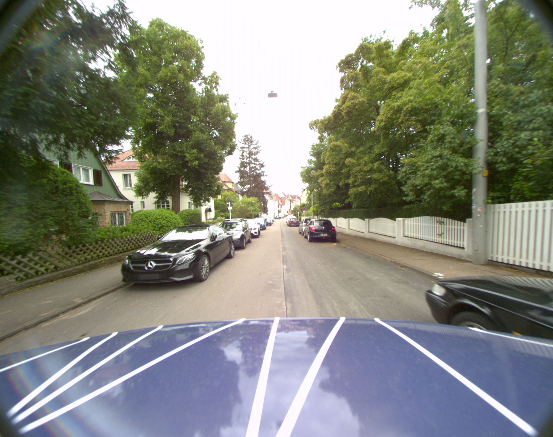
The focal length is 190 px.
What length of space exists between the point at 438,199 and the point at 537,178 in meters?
1.96

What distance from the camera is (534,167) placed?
4308 millimetres

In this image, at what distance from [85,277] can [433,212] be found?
39.9 feet

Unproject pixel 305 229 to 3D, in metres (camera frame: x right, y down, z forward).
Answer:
(2.12, 0.66, 14.60)

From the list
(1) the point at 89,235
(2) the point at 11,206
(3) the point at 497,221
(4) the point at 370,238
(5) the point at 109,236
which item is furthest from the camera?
(4) the point at 370,238

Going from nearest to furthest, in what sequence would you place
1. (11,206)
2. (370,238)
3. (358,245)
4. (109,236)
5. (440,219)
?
(11,206) < (440,219) < (109,236) < (358,245) < (370,238)

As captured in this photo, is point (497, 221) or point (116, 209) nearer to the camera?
point (497, 221)

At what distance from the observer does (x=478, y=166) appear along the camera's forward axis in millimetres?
4939

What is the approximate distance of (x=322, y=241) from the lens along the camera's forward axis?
13460 mm

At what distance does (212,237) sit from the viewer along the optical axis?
6.91m

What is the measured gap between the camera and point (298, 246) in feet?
36.5

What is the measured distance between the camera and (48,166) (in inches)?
232

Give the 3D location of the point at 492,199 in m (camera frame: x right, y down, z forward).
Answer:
(5.62, -0.54, 5.08)

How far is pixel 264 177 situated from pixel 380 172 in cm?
4487

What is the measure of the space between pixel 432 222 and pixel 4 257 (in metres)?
12.3

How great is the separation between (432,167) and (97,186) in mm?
17654

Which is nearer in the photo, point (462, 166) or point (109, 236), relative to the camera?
point (462, 166)

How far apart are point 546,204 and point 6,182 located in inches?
531

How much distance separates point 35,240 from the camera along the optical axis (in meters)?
4.65

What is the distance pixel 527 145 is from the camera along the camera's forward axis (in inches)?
174

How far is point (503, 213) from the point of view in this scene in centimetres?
492

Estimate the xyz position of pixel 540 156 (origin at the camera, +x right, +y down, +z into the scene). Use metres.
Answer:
(5.96, -1.46, 4.40)

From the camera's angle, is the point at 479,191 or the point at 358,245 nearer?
the point at 479,191
